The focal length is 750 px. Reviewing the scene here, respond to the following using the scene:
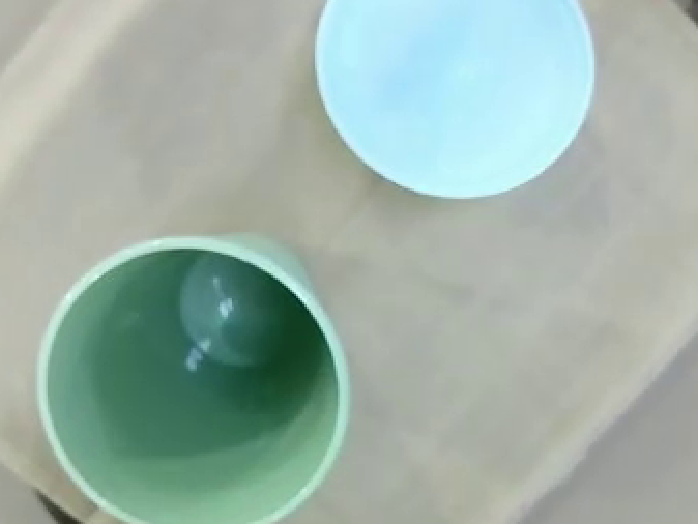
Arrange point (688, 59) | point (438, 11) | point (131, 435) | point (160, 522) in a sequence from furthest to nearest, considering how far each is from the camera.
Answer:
point (688, 59), point (438, 11), point (131, 435), point (160, 522)

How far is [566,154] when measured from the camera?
13.90 inches

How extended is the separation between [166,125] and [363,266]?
4.48 inches

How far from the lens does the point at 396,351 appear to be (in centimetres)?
36.0

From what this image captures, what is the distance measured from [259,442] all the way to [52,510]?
0.148m

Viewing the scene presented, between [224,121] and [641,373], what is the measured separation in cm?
24.4

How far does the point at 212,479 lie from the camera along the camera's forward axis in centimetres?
24.2

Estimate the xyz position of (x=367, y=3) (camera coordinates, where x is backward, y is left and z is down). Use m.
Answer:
(-0.304, -0.007, -0.110)

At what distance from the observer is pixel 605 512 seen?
38.3cm

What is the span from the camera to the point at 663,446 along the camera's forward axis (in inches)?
15.00

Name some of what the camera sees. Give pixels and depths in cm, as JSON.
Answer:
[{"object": "pale green cup", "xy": [193, 386], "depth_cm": 32.0}]

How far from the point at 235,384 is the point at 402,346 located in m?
0.083

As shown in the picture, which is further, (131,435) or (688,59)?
(688,59)

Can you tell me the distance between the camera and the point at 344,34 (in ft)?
0.998

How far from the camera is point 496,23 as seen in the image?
30.6cm

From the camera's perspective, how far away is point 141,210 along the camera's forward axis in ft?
1.128

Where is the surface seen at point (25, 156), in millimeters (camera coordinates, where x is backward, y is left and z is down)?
(-335, 153, -55)

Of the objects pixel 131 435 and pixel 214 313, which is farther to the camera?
pixel 214 313
